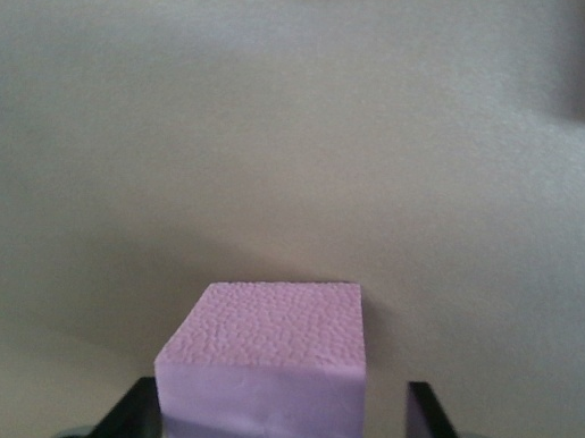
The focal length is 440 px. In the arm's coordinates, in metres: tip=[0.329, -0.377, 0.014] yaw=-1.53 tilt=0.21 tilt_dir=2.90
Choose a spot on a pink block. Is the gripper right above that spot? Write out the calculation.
Pink block: at (259, 371)
Going straight down, the gripper lands at: (284, 406)
Gap right in the image ≈ 0.000 m
Gap up in the image ≈ 0.039 m
Image right, in the arm's axes = (cos(yaw), sin(yaw)) = (cos(-1.53), sin(-1.53)) = (0.041, -0.999)
Image up, in the arm's axes = (-sin(yaw), cos(yaw)) = (0.999, 0.041)
Move = gap right × image right + gap up × image up = 0.000 × (0.041, -0.999) + 0.039 × (0.999, 0.041) = (0.039, 0.002) m
Goal = tip + move = (0.329, -0.377) + (0.039, 0.002) = (0.368, -0.375) m
Length of the move = √(0.039² + 0.002²) = 0.039 m
Lined up (within 0.02 m)? 0.039 ≥ 0.02, so no
